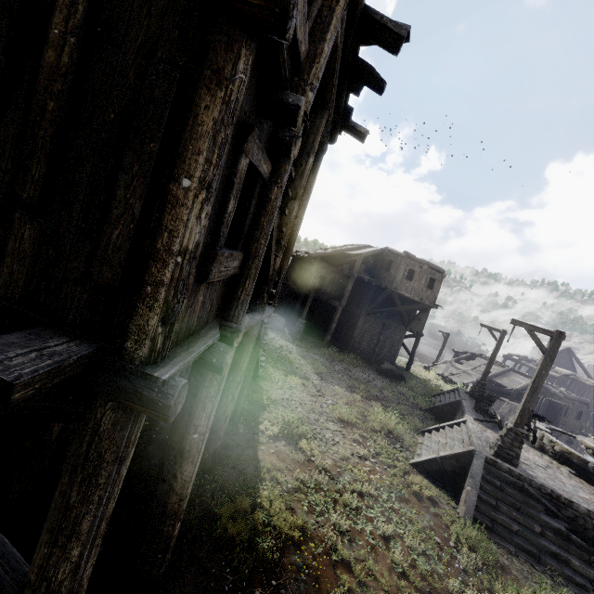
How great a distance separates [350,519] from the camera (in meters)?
7.09

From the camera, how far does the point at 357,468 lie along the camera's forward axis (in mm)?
9297

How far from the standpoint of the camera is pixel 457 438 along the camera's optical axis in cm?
1177

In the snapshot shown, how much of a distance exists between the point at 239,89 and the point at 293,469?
28.3 ft

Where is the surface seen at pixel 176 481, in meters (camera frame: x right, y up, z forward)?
(-1.76, -2.70, 4.36)

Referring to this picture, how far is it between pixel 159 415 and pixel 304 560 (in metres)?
5.64

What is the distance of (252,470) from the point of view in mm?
7504

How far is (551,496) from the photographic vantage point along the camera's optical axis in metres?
8.98

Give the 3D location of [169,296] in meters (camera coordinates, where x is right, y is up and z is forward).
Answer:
(-0.95, 0.00, 2.22)

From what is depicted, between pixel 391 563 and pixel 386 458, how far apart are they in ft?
14.7

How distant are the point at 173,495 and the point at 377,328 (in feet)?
76.6

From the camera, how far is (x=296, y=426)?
9.98m

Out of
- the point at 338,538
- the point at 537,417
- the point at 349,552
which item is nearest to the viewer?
the point at 349,552

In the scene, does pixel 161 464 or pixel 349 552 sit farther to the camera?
pixel 349 552

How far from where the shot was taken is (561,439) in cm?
1435

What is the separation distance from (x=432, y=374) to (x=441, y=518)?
23.4m

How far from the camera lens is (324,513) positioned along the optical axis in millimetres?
6957

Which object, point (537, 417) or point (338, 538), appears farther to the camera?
point (537, 417)

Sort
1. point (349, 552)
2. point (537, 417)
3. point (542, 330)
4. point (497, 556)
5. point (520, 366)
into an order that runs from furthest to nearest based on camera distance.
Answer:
point (520, 366) → point (537, 417) → point (542, 330) → point (497, 556) → point (349, 552)

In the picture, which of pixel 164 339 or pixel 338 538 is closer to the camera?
pixel 164 339

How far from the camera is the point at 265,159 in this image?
11.9ft

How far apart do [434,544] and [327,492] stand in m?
2.86

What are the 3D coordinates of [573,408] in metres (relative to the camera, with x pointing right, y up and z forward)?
(25.06, -10.15, 26.95)
